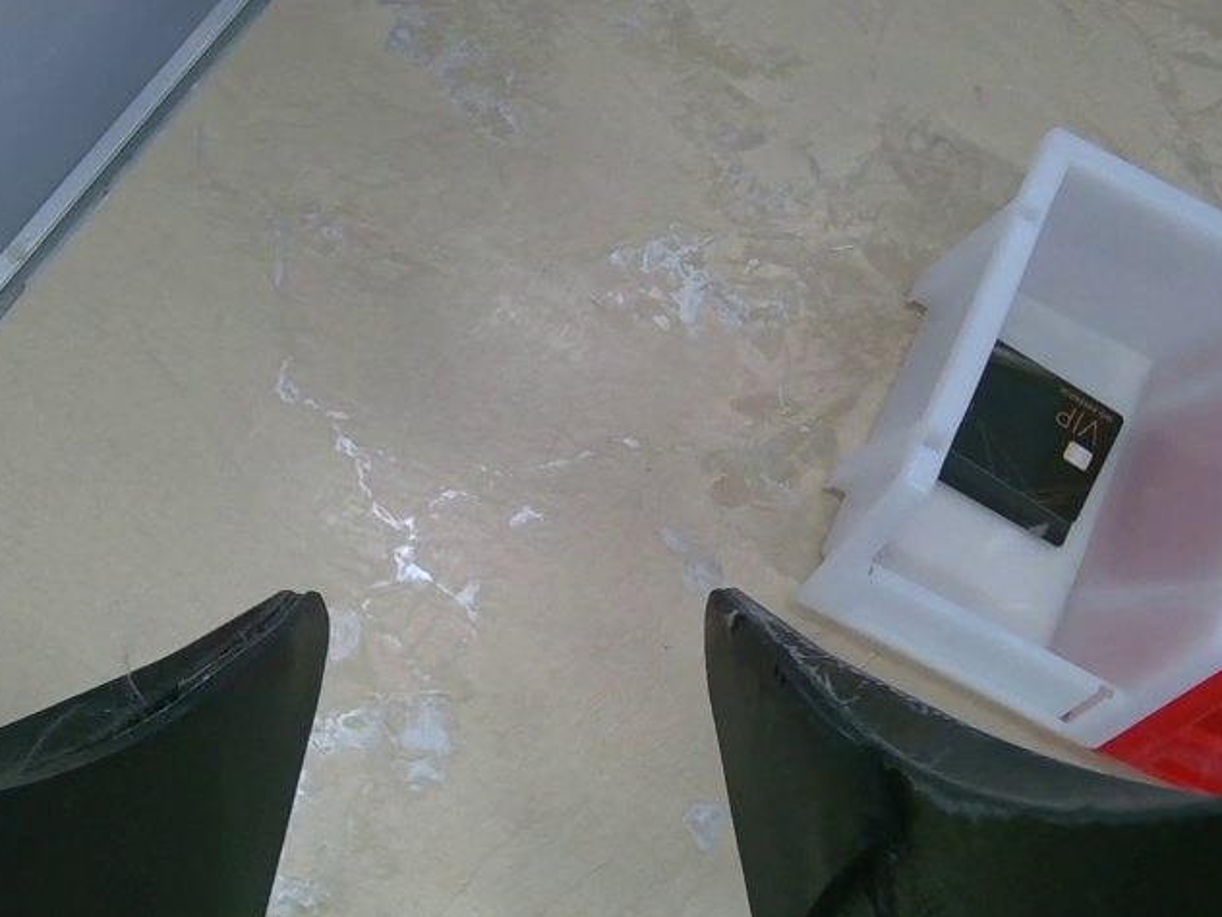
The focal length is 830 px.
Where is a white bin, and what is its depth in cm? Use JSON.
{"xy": [961, 633], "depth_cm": 28.7}
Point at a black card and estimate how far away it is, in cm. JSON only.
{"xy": [1039, 442], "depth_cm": 33.9}
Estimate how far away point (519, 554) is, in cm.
32.4
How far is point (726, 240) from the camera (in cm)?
35.2
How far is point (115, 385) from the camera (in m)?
0.325
